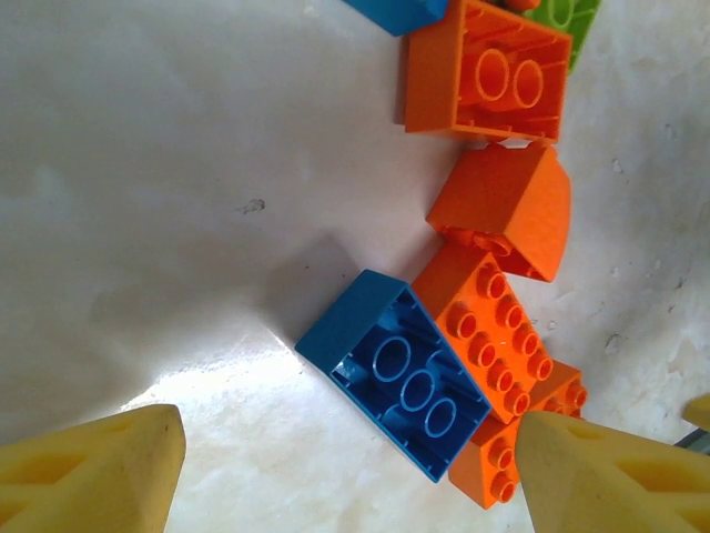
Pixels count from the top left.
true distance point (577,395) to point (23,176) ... 199 millimetres
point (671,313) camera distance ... 273 millimetres
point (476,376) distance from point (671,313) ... 207 millimetres
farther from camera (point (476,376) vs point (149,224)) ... point (476,376)
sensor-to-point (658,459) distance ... 70 millimetres
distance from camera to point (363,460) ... 151 millimetres
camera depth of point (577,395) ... 180 millimetres
